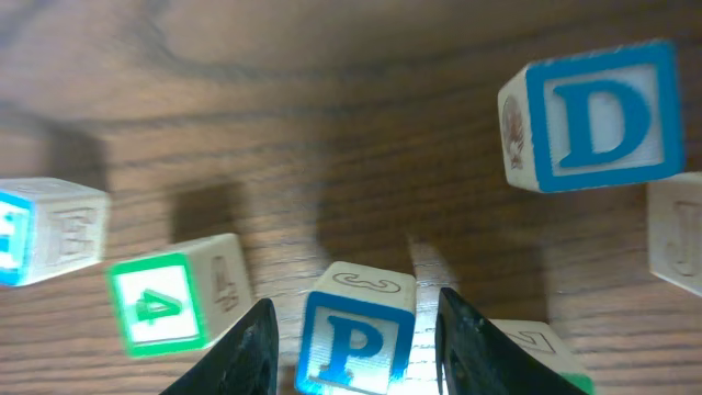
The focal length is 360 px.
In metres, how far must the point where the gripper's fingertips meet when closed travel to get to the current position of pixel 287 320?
0.04

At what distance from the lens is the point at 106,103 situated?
0.14 m

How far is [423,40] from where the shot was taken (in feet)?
0.38

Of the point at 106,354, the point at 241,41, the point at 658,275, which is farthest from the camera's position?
the point at 106,354

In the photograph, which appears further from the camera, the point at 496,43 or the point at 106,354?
the point at 106,354

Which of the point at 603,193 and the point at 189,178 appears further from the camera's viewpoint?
the point at 189,178

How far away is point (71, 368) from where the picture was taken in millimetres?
154

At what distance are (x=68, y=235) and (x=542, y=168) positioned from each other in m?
0.15

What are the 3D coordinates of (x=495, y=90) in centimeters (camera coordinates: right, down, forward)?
(4.7, -3.3, 11.2)

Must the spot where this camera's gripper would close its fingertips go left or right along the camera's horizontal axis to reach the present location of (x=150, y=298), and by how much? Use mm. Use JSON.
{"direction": "left", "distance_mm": 60}

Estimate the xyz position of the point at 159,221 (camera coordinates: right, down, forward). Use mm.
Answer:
(-74, 10, 139)

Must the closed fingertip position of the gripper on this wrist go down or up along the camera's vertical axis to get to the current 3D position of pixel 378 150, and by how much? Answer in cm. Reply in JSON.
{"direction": "up", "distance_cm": 5.0}

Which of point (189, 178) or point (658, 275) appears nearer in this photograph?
point (658, 275)

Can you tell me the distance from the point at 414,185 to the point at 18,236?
13.1 centimetres

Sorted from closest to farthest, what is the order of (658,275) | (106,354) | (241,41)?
(658,275) → (241,41) → (106,354)

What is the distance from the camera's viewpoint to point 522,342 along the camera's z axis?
10.2cm

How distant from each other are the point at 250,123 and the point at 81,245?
0.263 feet

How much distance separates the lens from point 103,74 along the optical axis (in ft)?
0.46

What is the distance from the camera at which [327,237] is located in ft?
0.41

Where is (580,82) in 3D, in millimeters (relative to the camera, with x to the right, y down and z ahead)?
(52, -25, 79)

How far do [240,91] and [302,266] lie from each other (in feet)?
0.22

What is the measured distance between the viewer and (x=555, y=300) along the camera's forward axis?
0.11 m

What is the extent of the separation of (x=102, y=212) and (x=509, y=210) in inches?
5.96

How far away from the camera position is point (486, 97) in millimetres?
113

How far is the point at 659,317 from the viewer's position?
107 millimetres

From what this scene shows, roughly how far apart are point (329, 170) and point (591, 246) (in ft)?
0.28

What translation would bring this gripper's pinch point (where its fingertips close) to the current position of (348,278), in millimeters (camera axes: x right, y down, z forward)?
(0, -10, 15)
